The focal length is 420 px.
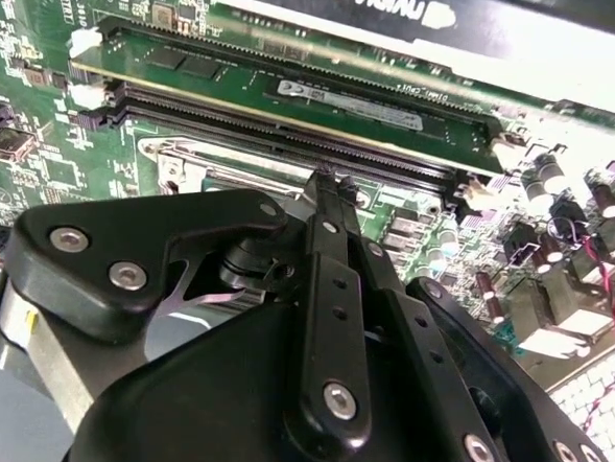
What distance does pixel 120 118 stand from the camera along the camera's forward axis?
155mm

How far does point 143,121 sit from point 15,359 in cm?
11.4

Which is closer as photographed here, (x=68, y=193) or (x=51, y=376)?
(x=51, y=376)

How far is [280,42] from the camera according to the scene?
13.8cm

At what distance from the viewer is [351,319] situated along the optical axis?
81 millimetres

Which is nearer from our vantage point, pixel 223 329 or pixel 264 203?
pixel 223 329

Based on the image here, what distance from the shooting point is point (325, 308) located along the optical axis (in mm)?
80

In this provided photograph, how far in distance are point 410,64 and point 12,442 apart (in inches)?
9.76

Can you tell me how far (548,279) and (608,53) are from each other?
0.15 meters

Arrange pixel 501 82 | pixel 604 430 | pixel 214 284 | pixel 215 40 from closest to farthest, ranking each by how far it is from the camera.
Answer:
pixel 501 82
pixel 214 284
pixel 215 40
pixel 604 430

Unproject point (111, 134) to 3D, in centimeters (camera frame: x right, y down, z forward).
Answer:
(-8.4, -4.2, 17.4)

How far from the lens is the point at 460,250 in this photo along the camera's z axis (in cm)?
19.6

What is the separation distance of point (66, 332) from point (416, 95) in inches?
5.02

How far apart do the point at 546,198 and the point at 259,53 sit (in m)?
0.12

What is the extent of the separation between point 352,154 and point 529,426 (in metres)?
0.11

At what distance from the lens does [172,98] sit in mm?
154

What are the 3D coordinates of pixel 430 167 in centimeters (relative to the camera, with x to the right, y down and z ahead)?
(4.7, -2.4, 15.8)

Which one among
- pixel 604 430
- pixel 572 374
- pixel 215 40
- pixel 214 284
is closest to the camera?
pixel 214 284

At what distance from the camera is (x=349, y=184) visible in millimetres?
160

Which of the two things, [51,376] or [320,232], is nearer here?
[51,376]

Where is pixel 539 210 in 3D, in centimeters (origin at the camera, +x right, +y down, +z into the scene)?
(9.6, -0.9, 17.4)

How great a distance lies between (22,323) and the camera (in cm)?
7.2

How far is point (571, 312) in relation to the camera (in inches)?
6.95
